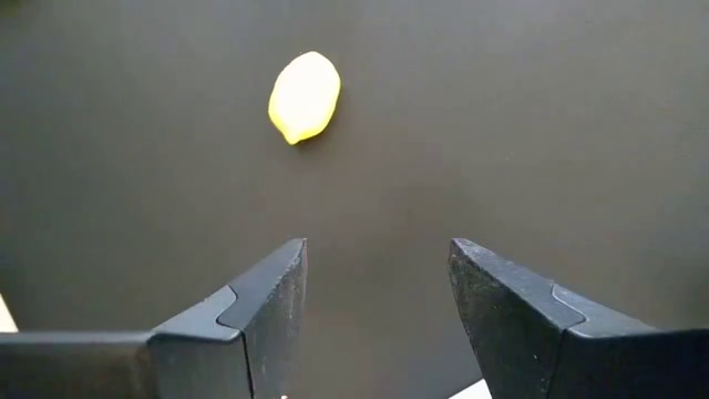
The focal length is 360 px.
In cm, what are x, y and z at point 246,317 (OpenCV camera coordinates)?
(-1.8, 2.0, 6.2)

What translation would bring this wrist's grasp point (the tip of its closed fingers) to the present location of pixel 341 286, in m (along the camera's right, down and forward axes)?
(-0.020, 0.053, 0.186)

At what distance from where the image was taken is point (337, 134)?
1.020 ft

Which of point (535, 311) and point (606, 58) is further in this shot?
point (606, 58)

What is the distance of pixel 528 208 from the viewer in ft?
0.988

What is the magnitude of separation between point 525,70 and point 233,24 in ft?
0.871

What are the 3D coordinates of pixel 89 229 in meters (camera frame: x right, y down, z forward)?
(-0.225, 0.027, 0.304)

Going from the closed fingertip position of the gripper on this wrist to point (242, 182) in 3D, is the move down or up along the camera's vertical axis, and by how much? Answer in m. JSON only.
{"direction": "up", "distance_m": 0.032}

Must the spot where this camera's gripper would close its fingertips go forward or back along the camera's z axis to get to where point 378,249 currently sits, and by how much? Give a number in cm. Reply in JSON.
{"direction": "forward", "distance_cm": 18.9}

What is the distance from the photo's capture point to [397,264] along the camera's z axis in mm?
297

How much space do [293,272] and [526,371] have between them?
0.176 ft

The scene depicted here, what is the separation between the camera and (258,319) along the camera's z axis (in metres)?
0.064

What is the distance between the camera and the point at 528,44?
31.9 centimetres

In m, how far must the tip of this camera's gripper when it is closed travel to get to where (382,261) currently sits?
0.191

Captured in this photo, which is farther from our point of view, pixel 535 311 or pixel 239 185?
pixel 239 185

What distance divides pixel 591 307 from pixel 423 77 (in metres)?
0.281

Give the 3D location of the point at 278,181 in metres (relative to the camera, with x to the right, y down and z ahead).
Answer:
(-0.064, -0.015, 0.307)

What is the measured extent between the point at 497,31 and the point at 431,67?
0.070 m

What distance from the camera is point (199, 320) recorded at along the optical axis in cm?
6.0

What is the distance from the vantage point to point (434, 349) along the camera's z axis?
0.288 m

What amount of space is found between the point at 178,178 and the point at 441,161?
0.225 metres

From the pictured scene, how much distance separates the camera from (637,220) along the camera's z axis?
0.298 metres

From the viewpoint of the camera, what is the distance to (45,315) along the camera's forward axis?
29.5 centimetres

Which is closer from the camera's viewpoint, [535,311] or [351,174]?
[535,311]

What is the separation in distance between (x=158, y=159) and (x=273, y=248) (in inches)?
5.02
